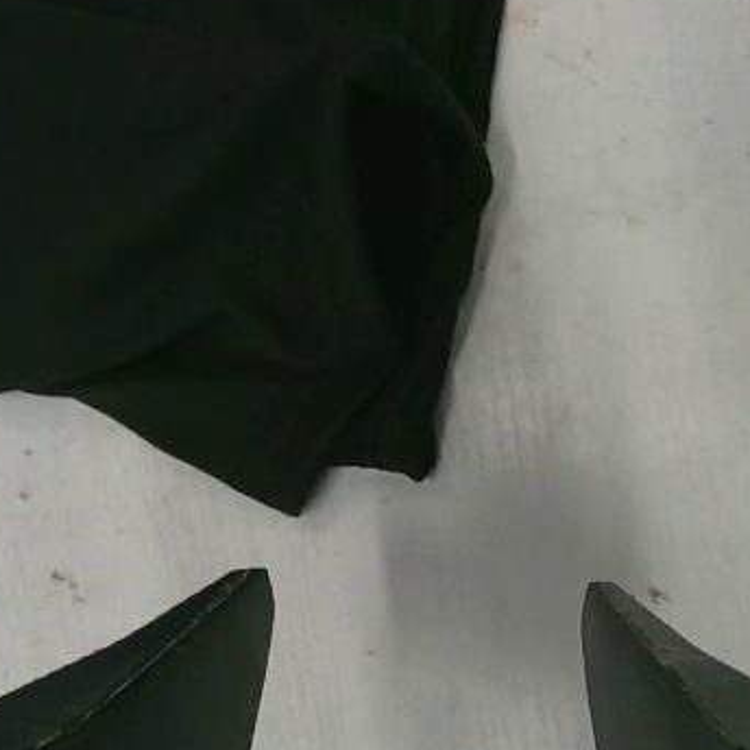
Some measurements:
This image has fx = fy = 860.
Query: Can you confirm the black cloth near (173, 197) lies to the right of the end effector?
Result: No
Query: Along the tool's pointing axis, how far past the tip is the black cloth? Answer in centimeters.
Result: 10.1
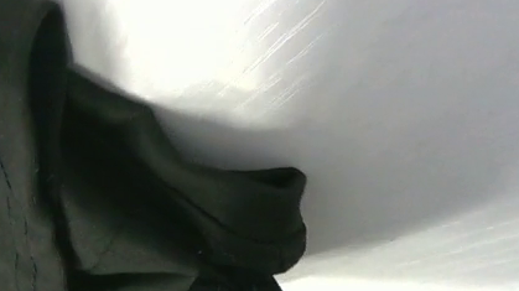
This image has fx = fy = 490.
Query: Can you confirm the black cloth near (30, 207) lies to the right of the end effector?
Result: No
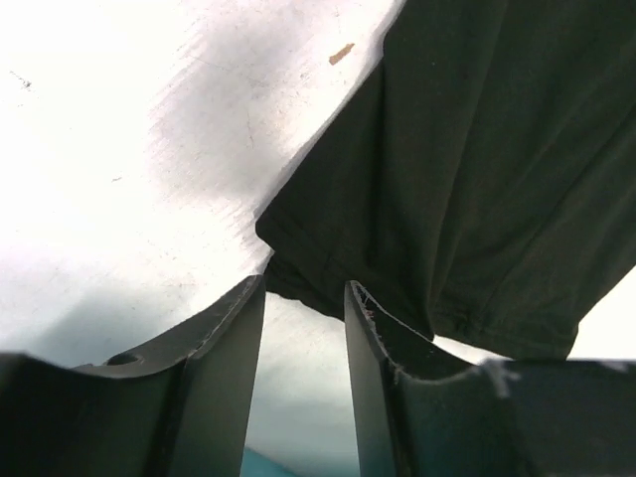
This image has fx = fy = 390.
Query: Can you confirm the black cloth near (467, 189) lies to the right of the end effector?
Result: Yes
